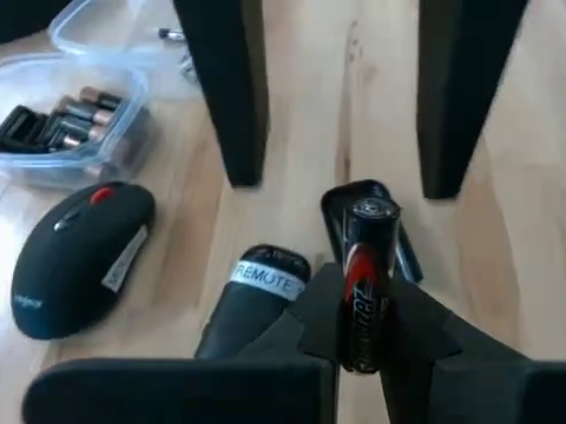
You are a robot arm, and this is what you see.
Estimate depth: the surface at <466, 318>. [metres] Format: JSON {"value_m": 0.193}
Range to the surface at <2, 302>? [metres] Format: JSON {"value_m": 0.258}
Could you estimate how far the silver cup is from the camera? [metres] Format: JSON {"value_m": null}
